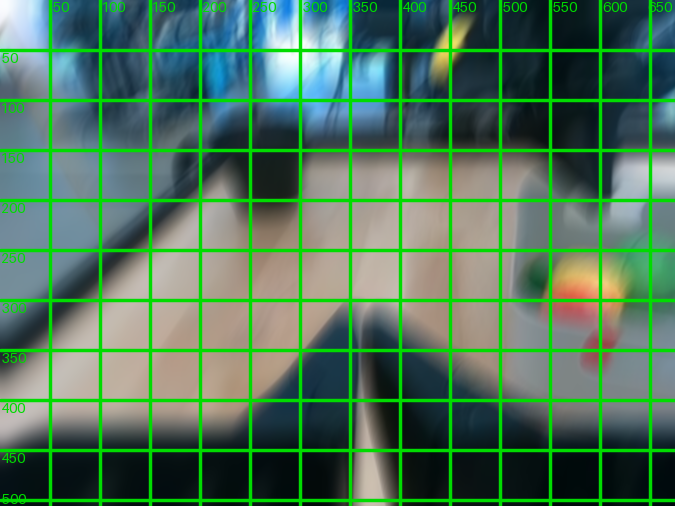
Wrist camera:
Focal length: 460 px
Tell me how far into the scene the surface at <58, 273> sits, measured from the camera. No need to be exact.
About 216 centimeters.

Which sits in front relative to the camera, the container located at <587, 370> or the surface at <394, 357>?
The surface at <394, 357>.

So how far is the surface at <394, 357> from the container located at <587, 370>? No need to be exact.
About 23 centimeters.

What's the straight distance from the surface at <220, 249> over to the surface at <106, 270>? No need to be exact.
About 12 centimeters.

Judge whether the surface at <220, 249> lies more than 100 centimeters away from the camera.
Nope.

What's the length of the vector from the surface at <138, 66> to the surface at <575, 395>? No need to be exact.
About 530 centimeters.

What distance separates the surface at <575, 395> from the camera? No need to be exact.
About 28 centimeters.

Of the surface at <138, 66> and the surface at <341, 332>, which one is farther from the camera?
The surface at <138, 66>.

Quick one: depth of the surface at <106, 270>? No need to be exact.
About 46 centimeters.

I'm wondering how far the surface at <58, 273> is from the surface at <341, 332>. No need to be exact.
About 248 centimeters.

